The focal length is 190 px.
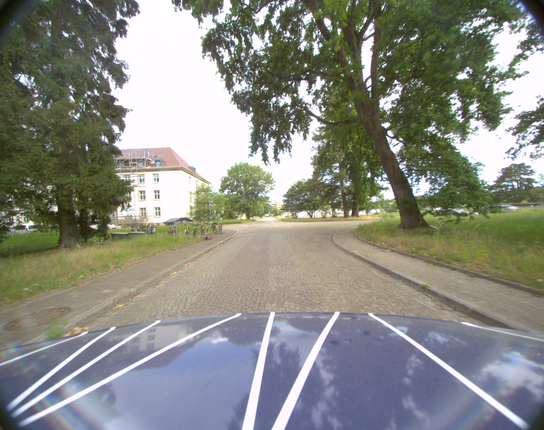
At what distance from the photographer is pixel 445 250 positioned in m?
6.88

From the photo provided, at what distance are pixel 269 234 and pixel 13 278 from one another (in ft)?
42.9

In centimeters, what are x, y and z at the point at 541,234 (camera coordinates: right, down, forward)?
(1232, 81, 878)

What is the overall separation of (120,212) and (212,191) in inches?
1156

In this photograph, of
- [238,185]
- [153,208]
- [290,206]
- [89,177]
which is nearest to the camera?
[89,177]

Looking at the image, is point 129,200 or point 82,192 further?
point 129,200

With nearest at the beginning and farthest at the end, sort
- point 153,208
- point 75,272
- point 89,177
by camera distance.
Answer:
point 75,272 < point 89,177 < point 153,208

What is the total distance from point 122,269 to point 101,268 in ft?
1.77

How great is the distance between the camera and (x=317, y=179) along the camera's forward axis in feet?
113

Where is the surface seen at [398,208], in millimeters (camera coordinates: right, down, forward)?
(7539, -528, 11478)

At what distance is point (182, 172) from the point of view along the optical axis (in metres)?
39.8

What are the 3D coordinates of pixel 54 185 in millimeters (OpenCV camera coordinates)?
(-8198, -1188, 7166)

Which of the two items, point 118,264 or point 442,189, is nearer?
point 118,264

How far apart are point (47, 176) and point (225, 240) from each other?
8905 mm

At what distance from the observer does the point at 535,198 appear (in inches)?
3029

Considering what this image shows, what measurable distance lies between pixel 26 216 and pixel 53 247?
6381 mm

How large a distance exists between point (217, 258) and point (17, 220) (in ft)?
24.8

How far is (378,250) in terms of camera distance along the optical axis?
7.72m

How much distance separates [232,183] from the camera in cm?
5333

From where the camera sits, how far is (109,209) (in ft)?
30.9

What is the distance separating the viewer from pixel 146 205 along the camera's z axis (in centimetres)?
3924

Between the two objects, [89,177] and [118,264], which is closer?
[118,264]

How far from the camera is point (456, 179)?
914 centimetres
